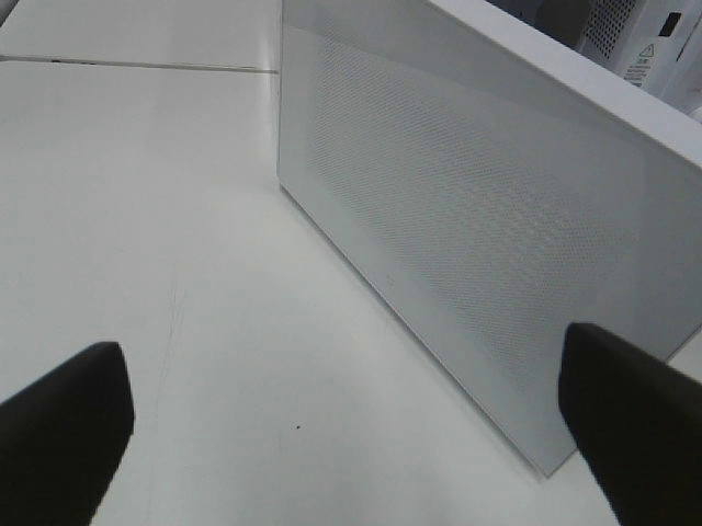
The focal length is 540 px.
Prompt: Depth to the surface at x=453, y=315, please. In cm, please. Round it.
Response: Approx. 36 centimetres.

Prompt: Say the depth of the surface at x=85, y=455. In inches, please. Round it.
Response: Approx. 4 inches.

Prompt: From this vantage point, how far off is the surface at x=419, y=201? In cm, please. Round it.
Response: Approx. 34 centimetres.

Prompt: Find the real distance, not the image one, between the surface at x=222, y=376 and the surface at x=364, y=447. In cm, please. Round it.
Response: Approx. 12 centimetres.

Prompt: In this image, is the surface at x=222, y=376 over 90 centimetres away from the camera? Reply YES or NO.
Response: NO.

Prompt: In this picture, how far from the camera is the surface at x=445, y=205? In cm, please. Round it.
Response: Approx. 32 centimetres.

